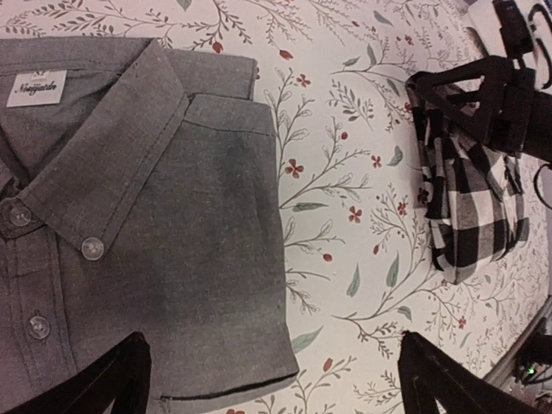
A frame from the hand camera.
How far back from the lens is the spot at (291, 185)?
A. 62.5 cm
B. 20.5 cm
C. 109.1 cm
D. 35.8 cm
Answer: B. 20.5 cm
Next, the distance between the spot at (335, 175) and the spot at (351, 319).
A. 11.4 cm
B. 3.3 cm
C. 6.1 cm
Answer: A. 11.4 cm
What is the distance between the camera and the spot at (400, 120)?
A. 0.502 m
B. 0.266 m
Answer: B. 0.266 m
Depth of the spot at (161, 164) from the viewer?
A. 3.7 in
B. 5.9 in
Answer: B. 5.9 in
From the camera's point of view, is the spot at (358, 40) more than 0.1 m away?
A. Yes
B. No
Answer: A. Yes
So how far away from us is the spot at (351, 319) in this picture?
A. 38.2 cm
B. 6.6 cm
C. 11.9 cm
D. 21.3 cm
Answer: D. 21.3 cm
